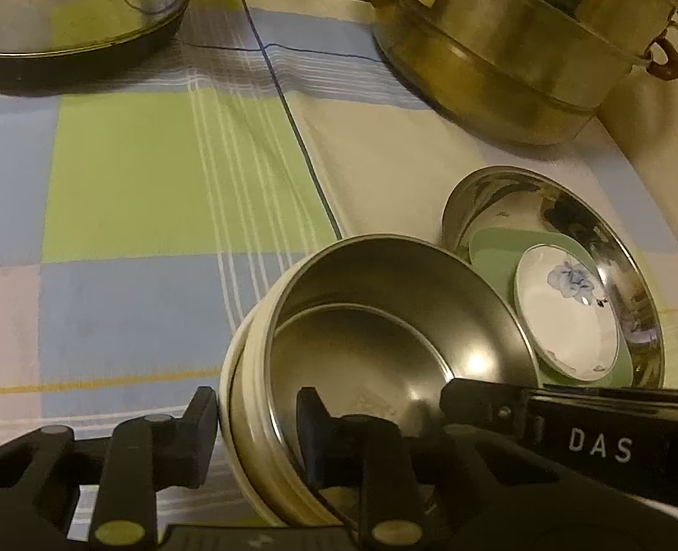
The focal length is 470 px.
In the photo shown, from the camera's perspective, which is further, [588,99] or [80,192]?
[588,99]

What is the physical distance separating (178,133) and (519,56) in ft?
0.876

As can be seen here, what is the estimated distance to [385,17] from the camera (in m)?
0.390

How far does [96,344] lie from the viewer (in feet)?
0.674

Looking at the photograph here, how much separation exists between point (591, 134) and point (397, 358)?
482mm

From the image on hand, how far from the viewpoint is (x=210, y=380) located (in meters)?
0.218

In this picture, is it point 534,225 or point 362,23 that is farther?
point 362,23

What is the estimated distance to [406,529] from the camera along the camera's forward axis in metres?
0.063

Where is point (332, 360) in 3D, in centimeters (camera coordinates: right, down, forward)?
(-0.2, 3.3, 18.6)

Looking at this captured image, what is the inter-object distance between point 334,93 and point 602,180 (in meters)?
0.312

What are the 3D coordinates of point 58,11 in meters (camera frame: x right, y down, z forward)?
(-0.172, -0.174, 0.231)

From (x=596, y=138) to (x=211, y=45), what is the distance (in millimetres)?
458

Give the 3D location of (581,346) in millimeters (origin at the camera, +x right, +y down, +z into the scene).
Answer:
(173, 48, 302)

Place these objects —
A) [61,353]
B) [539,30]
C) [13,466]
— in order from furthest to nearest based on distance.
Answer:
[539,30]
[61,353]
[13,466]

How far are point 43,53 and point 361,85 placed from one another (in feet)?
0.853

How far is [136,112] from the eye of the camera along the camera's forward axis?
0.962 ft

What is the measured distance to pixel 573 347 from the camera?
0.300 m

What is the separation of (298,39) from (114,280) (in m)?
0.298

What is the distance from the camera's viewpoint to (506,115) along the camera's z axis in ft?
1.233

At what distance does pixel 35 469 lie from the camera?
0.067 m

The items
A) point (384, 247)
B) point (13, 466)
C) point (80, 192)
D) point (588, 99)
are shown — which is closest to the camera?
point (13, 466)

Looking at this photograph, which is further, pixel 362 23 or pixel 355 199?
pixel 362 23

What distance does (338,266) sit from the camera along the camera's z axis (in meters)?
0.172
